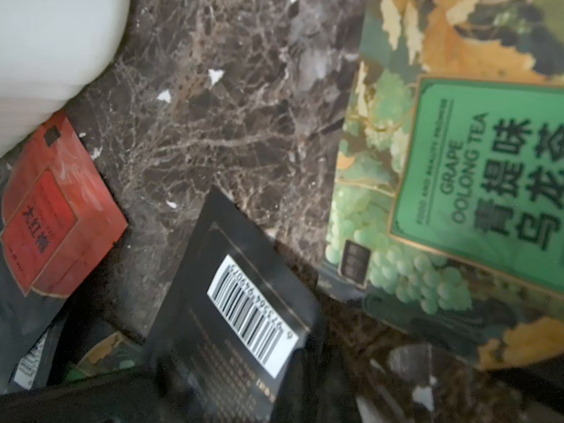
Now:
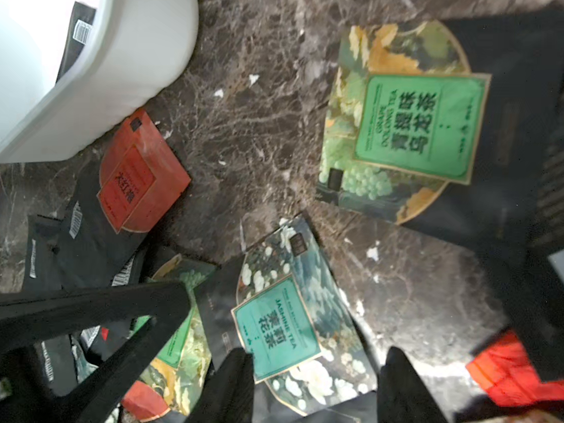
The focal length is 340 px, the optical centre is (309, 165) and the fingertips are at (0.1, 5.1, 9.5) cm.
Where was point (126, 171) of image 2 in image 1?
[37, 204]
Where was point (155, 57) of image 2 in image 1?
[59, 42]
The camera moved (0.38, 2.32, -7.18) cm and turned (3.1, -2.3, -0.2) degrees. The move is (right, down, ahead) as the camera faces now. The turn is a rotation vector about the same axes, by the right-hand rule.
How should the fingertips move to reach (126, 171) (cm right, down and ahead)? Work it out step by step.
Same point in image 1: (37, 204)
Lens distortion: small
Corrected for the turn = (37, 204) rotated by (-3.1, 2.3, 0.2) degrees = (57, 220)
Parallax in x = 57 − 126 = -69 px
Pixels from centre = 57 − 309 = -252 px
Depth = (focal length × move right − pixels from centre × move ahead) / parallax = (340 × 0.38 − (-252) × (-7.18)) / (-69) = (129.2 − 1809.36) / (-69) = -1680.16 / (-69) = 24.4 cm
Right of the camera = (x − centre x) × depth / focal length = (126 − 309) × 24.4 / 340 = -13.1 cm
Down from the camera = (y − centre y) × depth / focal length = (171 − 165) × 24.4 / 340 = 0.4 cm
Offset = (right, down, depth) − fingertips = (-13.1, 0.4, 24.4) − (0.1, 5.1, 9.5) = (-13.2, -4.7, 14.9) cm
If I closed now, would that point be between the fingertips? no
